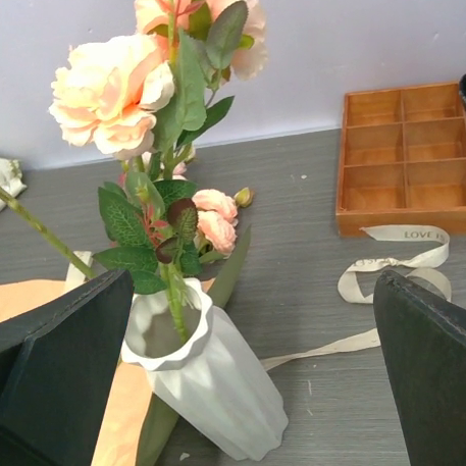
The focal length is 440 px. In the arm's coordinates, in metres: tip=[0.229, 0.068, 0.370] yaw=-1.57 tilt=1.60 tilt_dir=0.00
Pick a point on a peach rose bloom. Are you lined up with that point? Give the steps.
Peach rose bloom: pixel (114, 88)
Where the gripper would land, going straight down: below the picture
Error right in the picture ≈ -0.064 m
Error up in the picture ≈ 0.111 m
Picture right, in the arm's axes = (cos(yaw), sin(yaw)) = (cos(-1.57), sin(-1.57)) = (0.001, -1.000)
Picture up, in the arm's axes = (-sin(yaw), cos(yaw)) = (1.000, 0.001)
Move = error right × picture right + error up × picture up = -0.064 × (0.001, -1.000) + 0.111 × (1.000, 0.001) = (0.111, 0.064) m
Target = tip + move = (0.229, 0.068) + (0.111, 0.064) = (0.340, 0.132) m
Distance to move = √(0.111² + 0.064²) = 0.128 m
Lined up (within 0.02 m)? 0.128 ≥ 0.02, so no
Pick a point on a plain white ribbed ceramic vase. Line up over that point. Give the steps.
Plain white ribbed ceramic vase: pixel (210, 379)
Where the gripper would land, going straight down: below the picture
Error right in the picture ≈ -0.073 m
Error up in the picture ≈ 0.038 m
Picture right, in the arm's axes = (cos(yaw), sin(yaw)) = (cos(-1.57), sin(-1.57)) = (0.001, -1.000)
Picture up, in the arm's axes = (-sin(yaw), cos(yaw)) = (1.000, 0.001)
Move = error right × picture right + error up × picture up = -0.073 × (0.001, -1.000) + 0.038 × (1.000, 0.001) = (0.038, 0.073) m
Target = tip + move = (0.229, 0.068) + (0.038, 0.073) = (0.267, 0.141) m
Distance to move = √(0.038² + 0.073²) = 0.082 m
Already lined up (within 0.02 m)? 0.082 ≥ 0.02, so no
